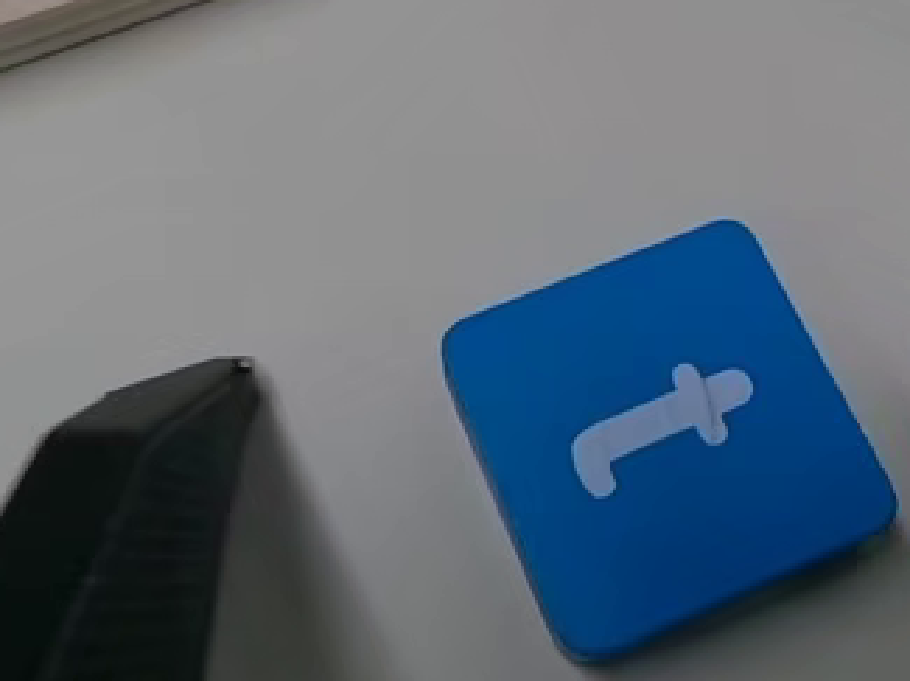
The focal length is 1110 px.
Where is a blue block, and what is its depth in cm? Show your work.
Pixel: (670, 441)
Opposite edges: (588, 269), (739, 597)
Apparent size = √((739 − 588)² + (597 − 269)²) = 361 px
Physical size ≈ 3.0 cm
Depth = focal length × physical size ÷ apparent size = 1110 × 3.0 ÷ 361 = 9.2 cm
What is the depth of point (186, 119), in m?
0.115
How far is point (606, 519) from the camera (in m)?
0.090
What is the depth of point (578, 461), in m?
0.092
